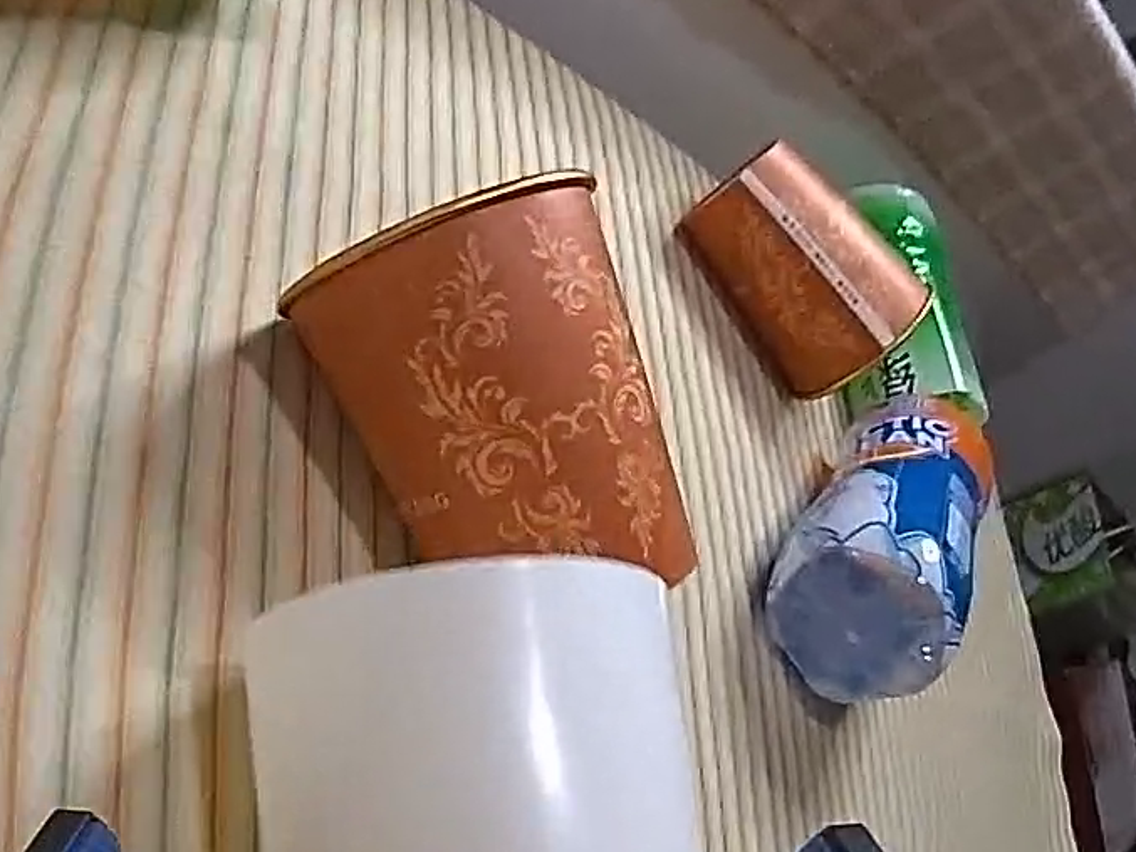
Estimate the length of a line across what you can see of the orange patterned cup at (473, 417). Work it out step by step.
True size ≈ 5.8 cm
Edge pixels: (363, 449), (645, 368)
Size in the image = √((645 − 363)² + (449 − 368)²) = 293 px
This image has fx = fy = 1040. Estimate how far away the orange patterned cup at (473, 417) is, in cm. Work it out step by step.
Distance = focal length × true size / size in the image = 1040 × 5.8 / 293 = 20.6 cm
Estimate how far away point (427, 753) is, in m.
0.14
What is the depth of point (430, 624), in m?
0.14
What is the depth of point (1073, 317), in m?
0.58
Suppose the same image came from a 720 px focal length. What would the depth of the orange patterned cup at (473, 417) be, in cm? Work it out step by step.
Distance = focal length × true size / size in the image = 720 × 5.8 / 293 = 14.3 cm
